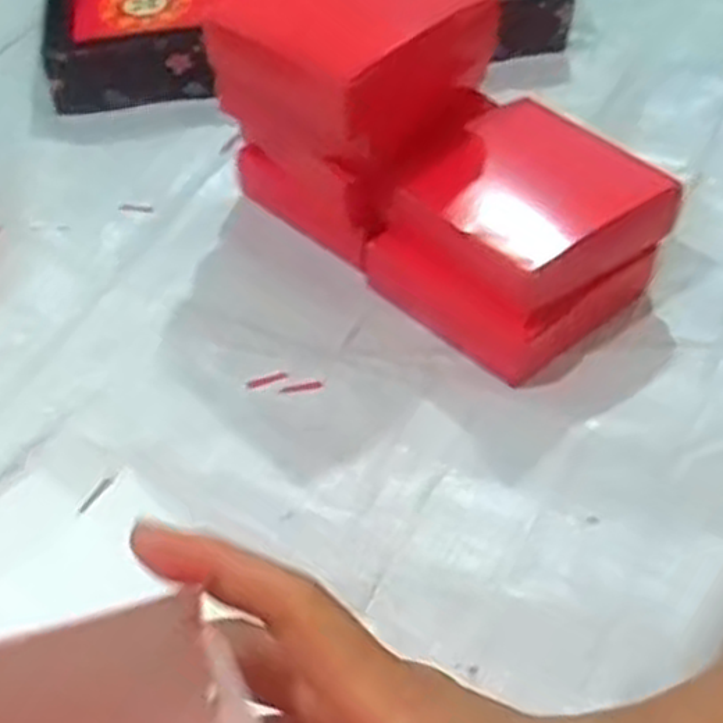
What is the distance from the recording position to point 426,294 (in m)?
0.68

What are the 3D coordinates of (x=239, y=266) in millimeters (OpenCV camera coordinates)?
(-86, -67, 728)

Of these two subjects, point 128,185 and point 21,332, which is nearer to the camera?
point 21,332

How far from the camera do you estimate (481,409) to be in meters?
0.64

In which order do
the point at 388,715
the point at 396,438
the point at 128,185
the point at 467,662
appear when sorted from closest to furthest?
the point at 388,715 → the point at 467,662 → the point at 396,438 → the point at 128,185

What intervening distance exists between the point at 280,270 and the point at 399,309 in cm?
9.0

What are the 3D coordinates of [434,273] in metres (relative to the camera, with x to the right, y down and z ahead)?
(0.044, -0.055, 0.670)

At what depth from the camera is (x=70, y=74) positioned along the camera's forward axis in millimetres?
825

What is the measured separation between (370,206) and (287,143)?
0.08 meters

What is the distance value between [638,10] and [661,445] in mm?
448

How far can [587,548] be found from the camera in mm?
574

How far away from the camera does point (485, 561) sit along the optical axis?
1.893 ft

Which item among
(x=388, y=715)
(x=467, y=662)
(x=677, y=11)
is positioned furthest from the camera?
(x=677, y=11)

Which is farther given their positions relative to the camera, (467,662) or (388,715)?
(467,662)

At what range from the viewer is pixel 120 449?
614mm

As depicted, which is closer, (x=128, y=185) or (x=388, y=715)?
(x=388, y=715)

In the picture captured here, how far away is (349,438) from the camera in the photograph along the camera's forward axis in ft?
2.04

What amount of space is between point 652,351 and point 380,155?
20.3cm

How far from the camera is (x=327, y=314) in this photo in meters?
0.71

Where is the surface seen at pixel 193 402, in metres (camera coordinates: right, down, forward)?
(-0.105, 0.026, 0.641)

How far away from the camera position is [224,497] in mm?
595

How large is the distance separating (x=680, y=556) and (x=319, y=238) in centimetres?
32.2

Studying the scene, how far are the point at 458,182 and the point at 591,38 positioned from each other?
30.0 centimetres
